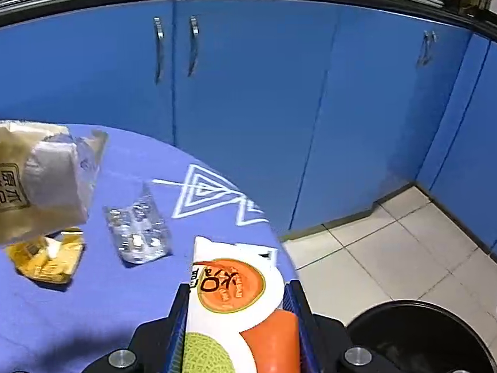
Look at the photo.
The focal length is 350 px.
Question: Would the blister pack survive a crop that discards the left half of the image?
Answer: no

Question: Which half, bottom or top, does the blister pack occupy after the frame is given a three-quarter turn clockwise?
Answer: bottom

